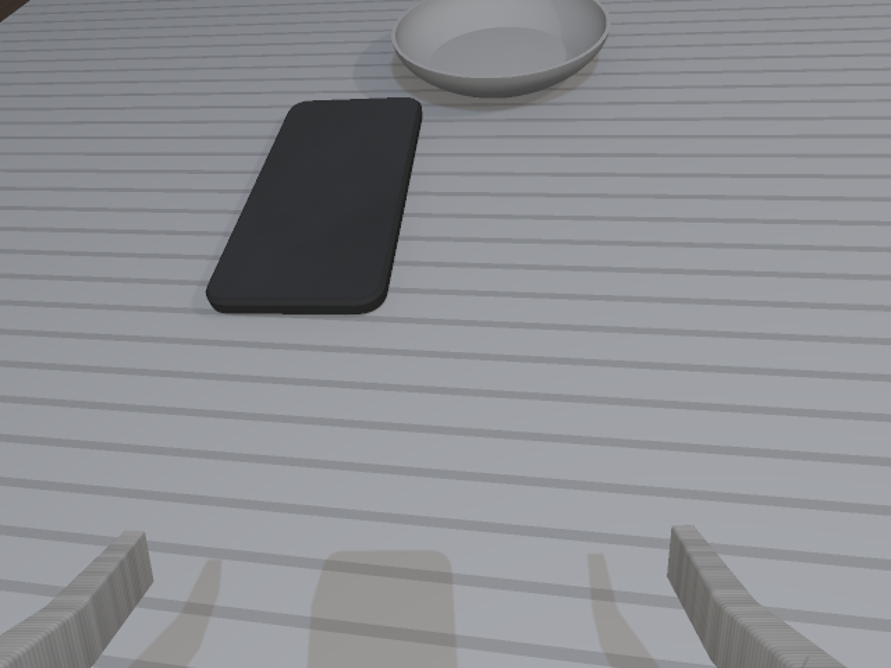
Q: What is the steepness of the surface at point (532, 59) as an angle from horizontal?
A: 0 deg.
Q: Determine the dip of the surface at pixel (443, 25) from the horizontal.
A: 40 deg.
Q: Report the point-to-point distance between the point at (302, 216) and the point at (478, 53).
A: 0.17 m.
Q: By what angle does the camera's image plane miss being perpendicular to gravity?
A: 40 deg.
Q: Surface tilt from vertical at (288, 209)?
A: 90 deg.
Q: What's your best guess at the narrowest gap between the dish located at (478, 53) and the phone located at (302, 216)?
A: 0.01 m.
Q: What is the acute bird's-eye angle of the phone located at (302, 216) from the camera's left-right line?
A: 85 deg.
